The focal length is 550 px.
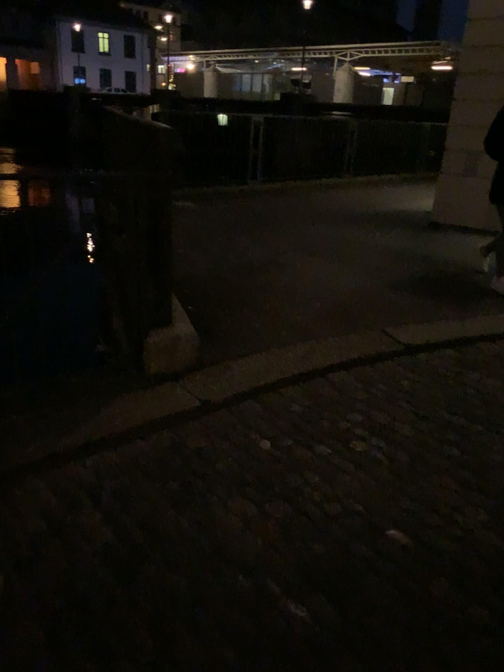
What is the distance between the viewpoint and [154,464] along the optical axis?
226 centimetres

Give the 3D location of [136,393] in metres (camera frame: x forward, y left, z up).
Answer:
(2.71, 0.56, -0.32)

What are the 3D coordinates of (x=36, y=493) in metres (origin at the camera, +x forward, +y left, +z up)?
(2.06, 0.80, -0.61)

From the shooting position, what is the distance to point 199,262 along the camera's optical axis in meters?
4.68

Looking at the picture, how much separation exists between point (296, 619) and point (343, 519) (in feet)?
1.57

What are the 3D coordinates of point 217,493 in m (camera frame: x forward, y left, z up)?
(2.09, 0.12, -0.62)

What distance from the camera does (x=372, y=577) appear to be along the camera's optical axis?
1.70 m

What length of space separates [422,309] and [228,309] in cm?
140

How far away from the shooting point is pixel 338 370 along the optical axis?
3107mm

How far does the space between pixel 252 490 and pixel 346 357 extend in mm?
1338

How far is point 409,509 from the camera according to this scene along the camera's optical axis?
2002 mm

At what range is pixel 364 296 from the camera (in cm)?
417

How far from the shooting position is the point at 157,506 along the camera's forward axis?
2.00m

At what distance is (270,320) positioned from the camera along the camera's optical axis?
364cm

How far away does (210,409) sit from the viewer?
2.67 meters

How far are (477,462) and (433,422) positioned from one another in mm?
335

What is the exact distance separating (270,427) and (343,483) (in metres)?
0.50
